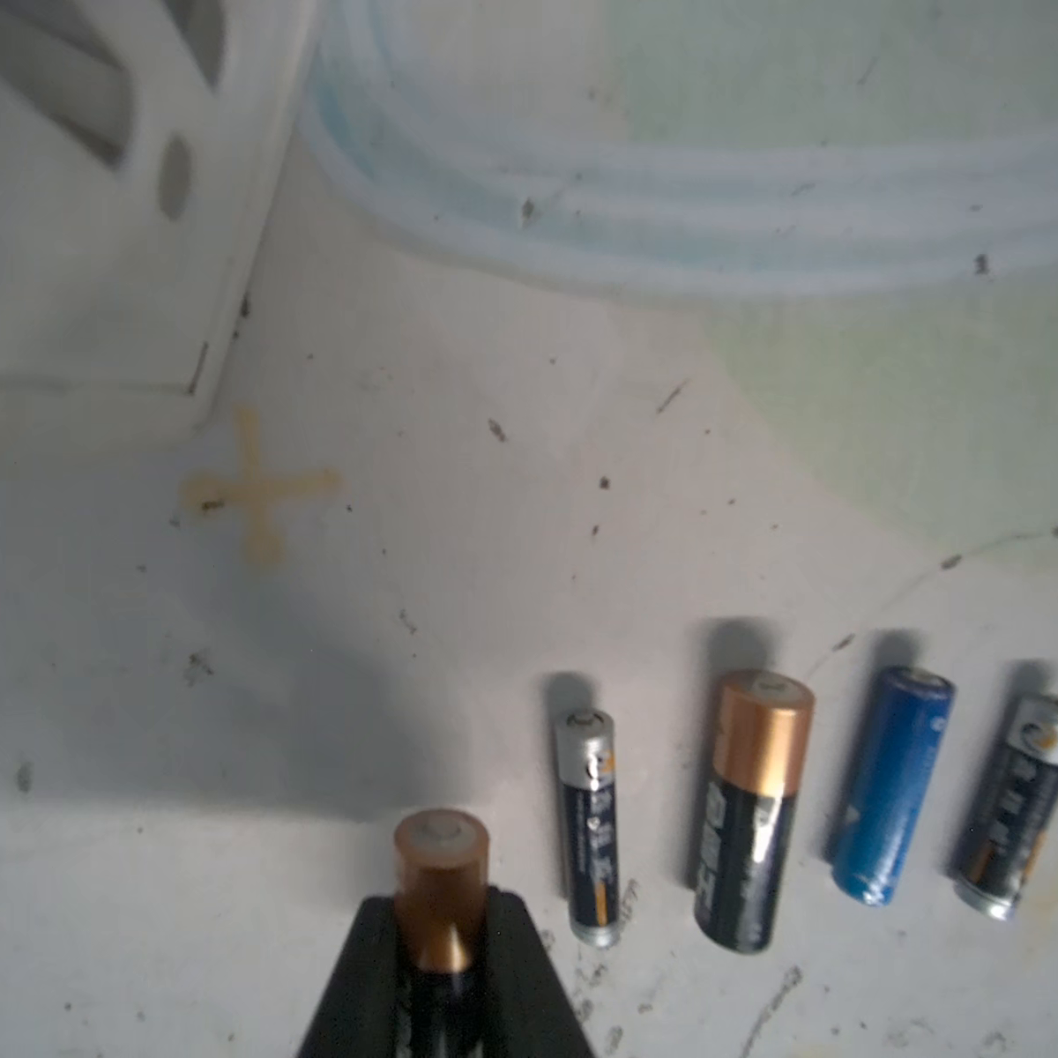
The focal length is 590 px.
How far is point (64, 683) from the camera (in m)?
0.099
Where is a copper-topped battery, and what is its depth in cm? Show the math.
Position in the image: (443, 835)
Opposite edges: (398, 890), (486, 890)
Size in the image = 486 − 398 = 88 px
Real size ≈ 1.2 cm
Depth = focal length × real size ÷ size in the image = 590 × 1.2 ÷ 88 = 8.0 cm
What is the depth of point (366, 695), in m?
0.103
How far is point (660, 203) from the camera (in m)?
0.087
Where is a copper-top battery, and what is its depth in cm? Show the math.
Position in the image: (766, 707)
Opposite edges: (730, 947), (769, 672)
Size in the image = √((769 − 730)² + (947 − 672)²) = 278 px
Real size ≈ 4.9 cm
Depth = focal length × real size ÷ size in the image = 590 × 4.9 ÷ 278 = 10.4 cm
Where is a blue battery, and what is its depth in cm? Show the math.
Position in the image: (912, 696)
Opposite edges: (862, 901), (921, 669)
Size in the image = √((921 − 862)² + (901 − 669)²) = 239 px
Real size ≈ 4.4 cm
Depth = focal length × real size ÷ size in the image = 590 × 4.4 ÷ 239 = 10.9 cm
